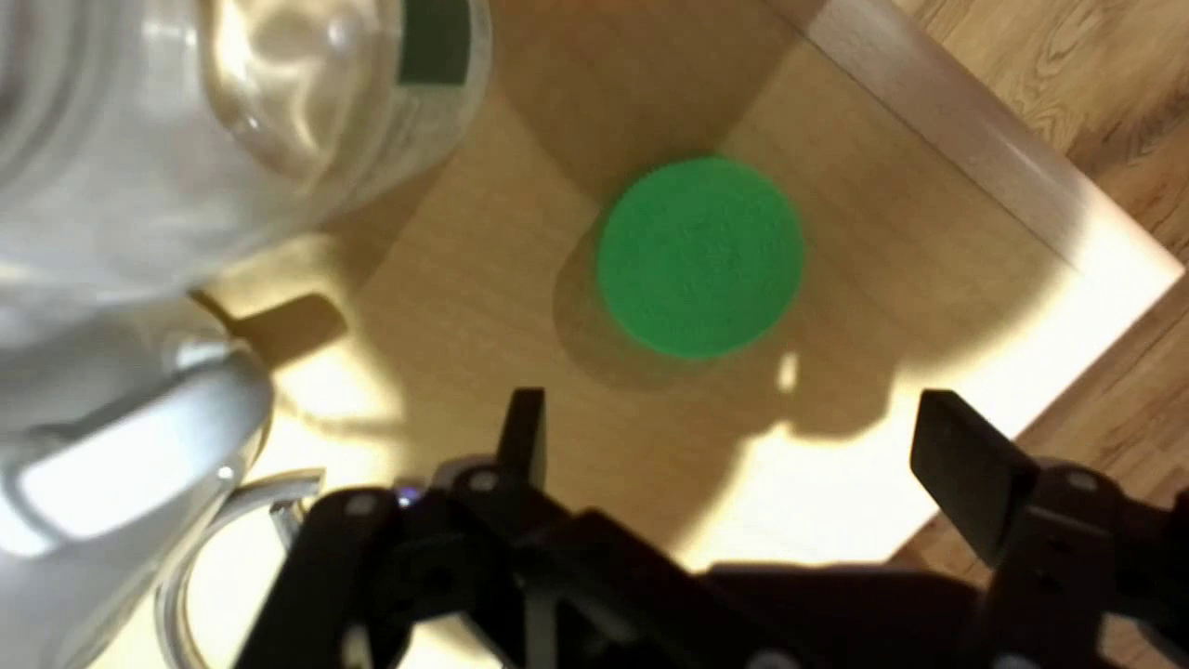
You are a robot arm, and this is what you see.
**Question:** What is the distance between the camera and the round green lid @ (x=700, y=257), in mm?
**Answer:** ~198 millimetres

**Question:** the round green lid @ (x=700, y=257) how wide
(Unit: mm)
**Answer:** ~60 millimetres

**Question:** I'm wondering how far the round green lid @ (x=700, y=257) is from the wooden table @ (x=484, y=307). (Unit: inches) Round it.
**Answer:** ~3 inches

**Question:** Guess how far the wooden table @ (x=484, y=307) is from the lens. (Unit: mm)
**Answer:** ~215 millimetres

